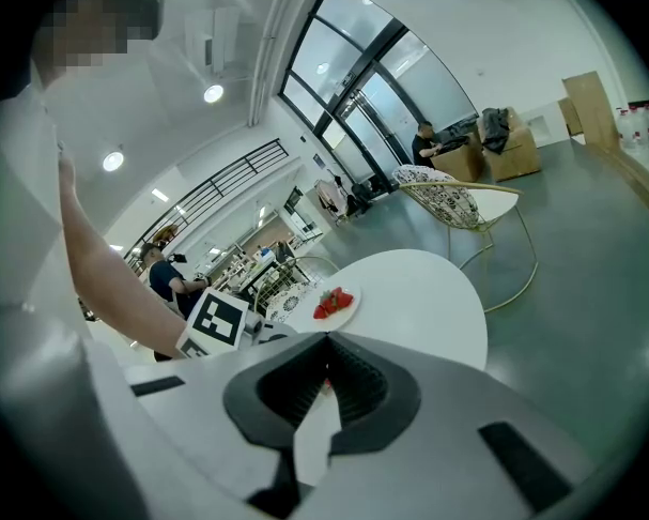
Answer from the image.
1. nearer the camera? point [345, 174] or point [259, 323]
point [259, 323]
2. How far do you reckon point [328, 162] is from point [259, 323]? [meters] Leave out the unit.
4.72
3. Distance of point [295, 217] from the lens? [meters] Leave out the unit.
5.43
4. Please report the distance between the lens and point [231, 184]. [meters] Leave out the unit.
4.13
5. Between point [231, 184] and point [291, 168], what's the distance? [meters] Leave out the unit.
1.92
6. Give the depth of point [328, 162] relative to the camera. [meters] Leave out the unit.
4.03
7. What's the distance from my viewpoint to point [403, 172]? [meters] Leave out the unit.
0.52
